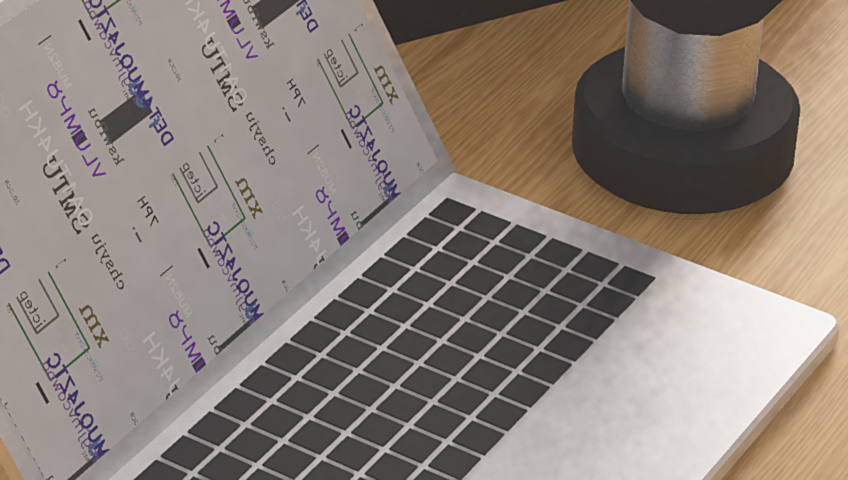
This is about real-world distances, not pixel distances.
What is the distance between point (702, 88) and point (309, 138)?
18.9 centimetres

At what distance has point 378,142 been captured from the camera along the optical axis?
1.352 m

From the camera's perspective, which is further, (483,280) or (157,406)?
(483,280)

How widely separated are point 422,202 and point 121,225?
0.189m

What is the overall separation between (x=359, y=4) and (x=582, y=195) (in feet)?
0.468

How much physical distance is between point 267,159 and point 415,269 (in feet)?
0.283

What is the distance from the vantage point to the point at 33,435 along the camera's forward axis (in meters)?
1.175

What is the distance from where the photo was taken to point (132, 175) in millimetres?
1236

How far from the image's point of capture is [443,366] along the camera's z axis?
126.6cm

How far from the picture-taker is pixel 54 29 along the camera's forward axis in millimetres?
1217

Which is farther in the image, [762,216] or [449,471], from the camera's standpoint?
[762,216]

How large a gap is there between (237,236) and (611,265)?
175 mm

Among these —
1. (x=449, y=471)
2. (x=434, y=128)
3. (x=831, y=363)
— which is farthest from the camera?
(x=434, y=128)

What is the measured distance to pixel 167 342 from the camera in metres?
1.236

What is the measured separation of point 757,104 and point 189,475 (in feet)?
1.182

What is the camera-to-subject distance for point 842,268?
1355mm

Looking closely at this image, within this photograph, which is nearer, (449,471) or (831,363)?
(449,471)

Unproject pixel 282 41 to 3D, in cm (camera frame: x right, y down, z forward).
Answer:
(-6.3, -8.9, 131.5)

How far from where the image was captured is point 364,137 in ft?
4.414

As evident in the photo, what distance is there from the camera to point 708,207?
1380 millimetres

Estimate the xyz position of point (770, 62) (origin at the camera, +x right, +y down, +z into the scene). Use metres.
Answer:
(0.177, -0.091, 1.497)

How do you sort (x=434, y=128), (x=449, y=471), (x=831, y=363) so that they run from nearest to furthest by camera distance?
1. (x=449, y=471)
2. (x=831, y=363)
3. (x=434, y=128)

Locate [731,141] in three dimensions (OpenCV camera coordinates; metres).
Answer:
(0.144, -0.046, 1.374)
